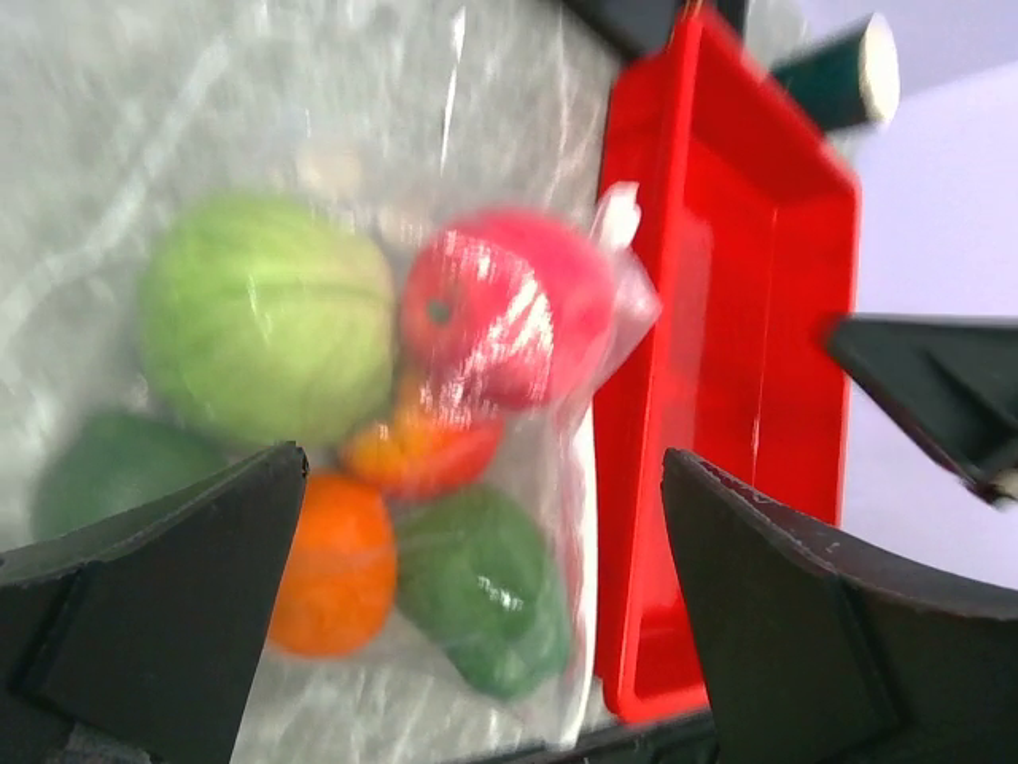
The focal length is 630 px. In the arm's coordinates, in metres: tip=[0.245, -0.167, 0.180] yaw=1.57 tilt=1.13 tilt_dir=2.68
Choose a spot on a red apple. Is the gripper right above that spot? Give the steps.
Red apple: at (511, 293)
Going straight down, the gripper lands at: (226, 441)
Error right in the picture ≈ 0.044 m
Error up in the picture ≈ 0.053 m
Picture right, in the arm's axes = (cos(yaw), sin(yaw)) = (cos(1.57), sin(1.57)) = (0.001, 1.000)
Picture up, in the arm's axes = (-sin(yaw), cos(yaw)) = (-1.000, 0.001)
Move = error right × picture right + error up × picture up = 0.044 × (0.001, 1.000) + 0.053 × (-1.000, 0.001) = (-0.053, 0.044) m
Target = tip + move = (0.245, -0.167) + (-0.053, 0.044) = (0.192, -0.123) m
Length of the move = √((-0.053)² + 0.044²) = 0.069 m
Lined up (within 0.02 m)? 0.069 ≥ 0.02, so no
